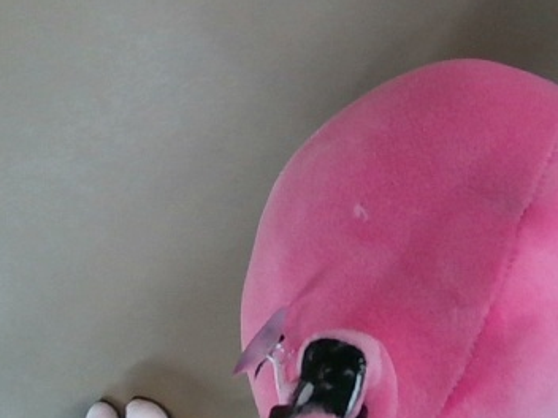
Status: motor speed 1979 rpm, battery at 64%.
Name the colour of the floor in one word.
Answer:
Grey
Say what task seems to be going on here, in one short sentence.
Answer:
The gripper seems to be reaching for or handling a large soft plush object.
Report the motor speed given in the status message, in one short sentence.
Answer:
The motor speed is 1979 rpm.
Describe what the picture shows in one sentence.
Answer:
A large, soft, pink plush object with a visible seam fills the right side of the view above a plain greyish floor, with a shiny black part at the bottom and two small pale rounded tips near the lower edge.
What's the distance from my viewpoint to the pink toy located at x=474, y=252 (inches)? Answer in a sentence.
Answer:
The depth is 6.5 inches.
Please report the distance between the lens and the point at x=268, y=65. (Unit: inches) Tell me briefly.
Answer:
About 14.1 inches.
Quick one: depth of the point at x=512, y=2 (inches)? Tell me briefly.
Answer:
About 11.7 inches.
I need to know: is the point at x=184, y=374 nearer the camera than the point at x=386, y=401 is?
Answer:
No
